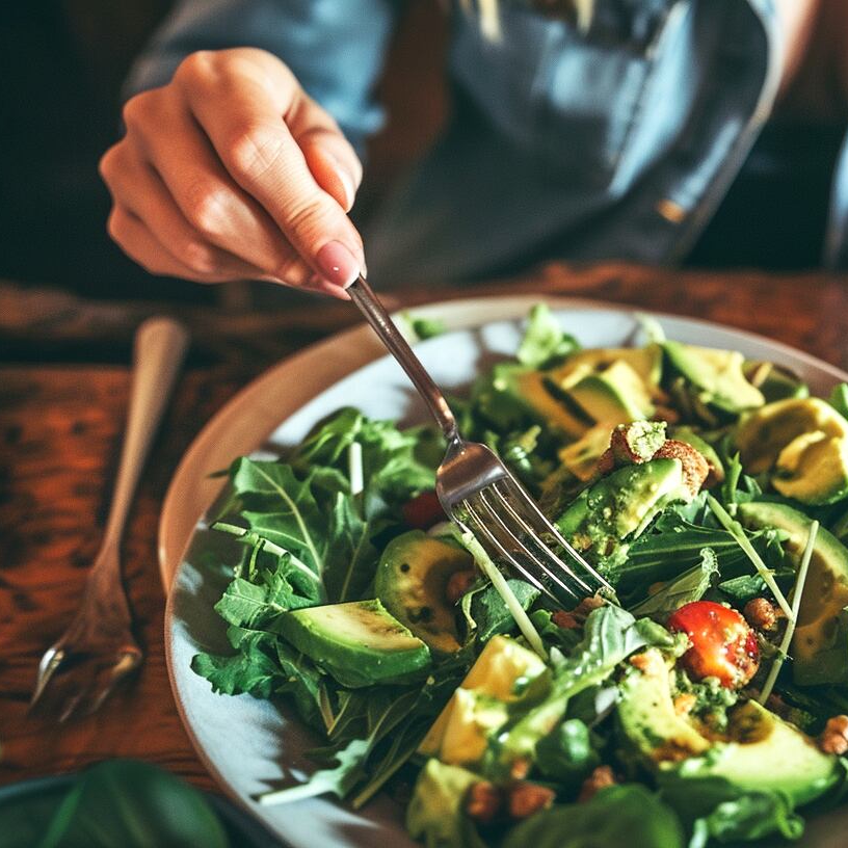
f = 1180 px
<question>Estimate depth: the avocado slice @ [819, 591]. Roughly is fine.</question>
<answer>Depth: 39 centimetres.</answer>
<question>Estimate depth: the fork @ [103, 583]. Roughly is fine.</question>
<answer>Depth: 43 centimetres.</answer>
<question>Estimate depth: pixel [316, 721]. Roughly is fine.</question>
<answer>Depth: 36 centimetres.</answer>
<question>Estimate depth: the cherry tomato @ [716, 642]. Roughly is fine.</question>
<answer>Depth: 36 centimetres.</answer>
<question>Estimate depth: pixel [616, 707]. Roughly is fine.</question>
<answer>Depth: 34 centimetres.</answer>
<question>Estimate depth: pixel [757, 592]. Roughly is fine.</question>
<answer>Depth: 39 centimetres.</answer>
